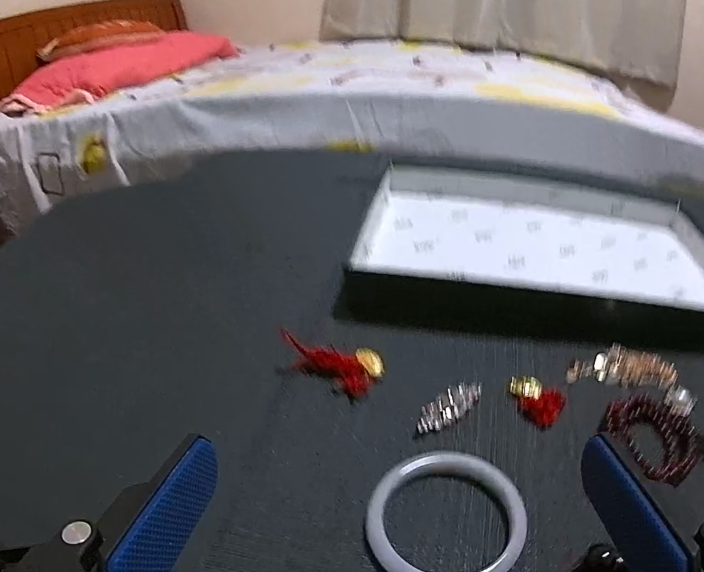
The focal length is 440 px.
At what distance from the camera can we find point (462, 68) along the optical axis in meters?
1.025

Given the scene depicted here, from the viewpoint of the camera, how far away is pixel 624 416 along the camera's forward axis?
0.662 ft

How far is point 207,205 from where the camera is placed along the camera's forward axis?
456mm

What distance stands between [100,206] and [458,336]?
0.462 meters

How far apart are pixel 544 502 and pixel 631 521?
0.118 m

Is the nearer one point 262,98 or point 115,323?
point 115,323

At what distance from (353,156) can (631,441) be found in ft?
1.764

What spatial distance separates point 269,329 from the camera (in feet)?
0.935

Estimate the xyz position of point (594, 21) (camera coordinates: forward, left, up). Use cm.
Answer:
(147.5, -102.3, 120.8)

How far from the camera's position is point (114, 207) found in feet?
1.567

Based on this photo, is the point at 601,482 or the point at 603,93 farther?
the point at 603,93

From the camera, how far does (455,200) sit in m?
0.443

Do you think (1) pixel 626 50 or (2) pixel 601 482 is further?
(1) pixel 626 50

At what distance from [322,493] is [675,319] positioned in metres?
0.252

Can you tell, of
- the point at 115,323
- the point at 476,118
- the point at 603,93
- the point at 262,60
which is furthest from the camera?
the point at 262,60

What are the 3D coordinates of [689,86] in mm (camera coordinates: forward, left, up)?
(1548, -1629, 1047)

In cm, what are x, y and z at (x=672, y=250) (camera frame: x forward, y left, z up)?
(36.5, -32.7, 4.3)

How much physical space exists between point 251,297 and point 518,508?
0.226 m

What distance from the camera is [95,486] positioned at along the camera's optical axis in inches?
7.26

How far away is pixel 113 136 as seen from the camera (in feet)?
2.543

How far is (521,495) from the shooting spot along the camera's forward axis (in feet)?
0.584

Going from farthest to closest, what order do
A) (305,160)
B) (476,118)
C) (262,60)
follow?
(262,60) → (476,118) → (305,160)

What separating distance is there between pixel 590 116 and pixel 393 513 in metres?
0.654
